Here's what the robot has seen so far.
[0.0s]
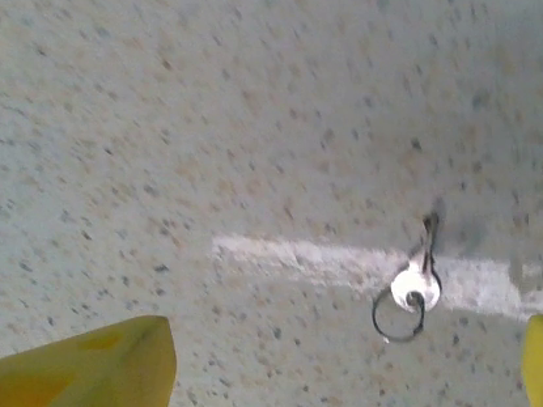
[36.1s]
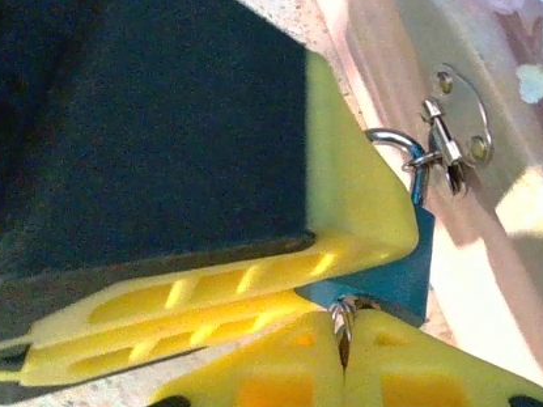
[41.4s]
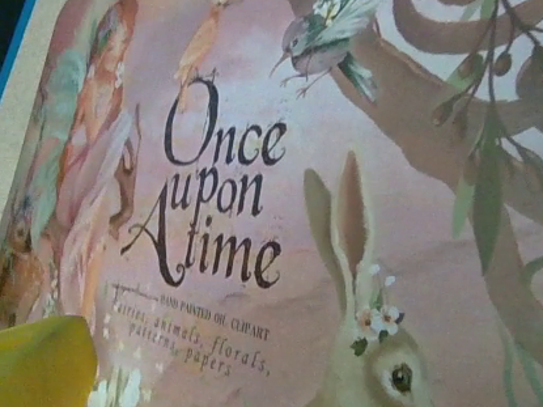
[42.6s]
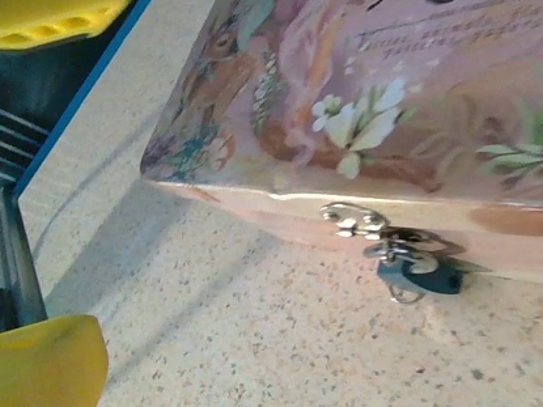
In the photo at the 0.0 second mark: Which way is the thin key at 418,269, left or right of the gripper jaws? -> right
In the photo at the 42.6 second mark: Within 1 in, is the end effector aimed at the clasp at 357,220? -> yes
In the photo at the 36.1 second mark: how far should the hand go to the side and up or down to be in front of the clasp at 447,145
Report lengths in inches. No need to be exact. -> right 1 in; up 1 in
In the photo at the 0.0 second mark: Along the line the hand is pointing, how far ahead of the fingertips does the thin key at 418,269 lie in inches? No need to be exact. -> 2 in
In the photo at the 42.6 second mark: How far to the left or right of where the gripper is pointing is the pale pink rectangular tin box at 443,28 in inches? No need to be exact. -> right 1 in
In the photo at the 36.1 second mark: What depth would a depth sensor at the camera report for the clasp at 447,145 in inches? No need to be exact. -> 4 in
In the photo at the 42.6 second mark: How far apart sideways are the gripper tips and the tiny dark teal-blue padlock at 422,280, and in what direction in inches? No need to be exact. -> right 1 in
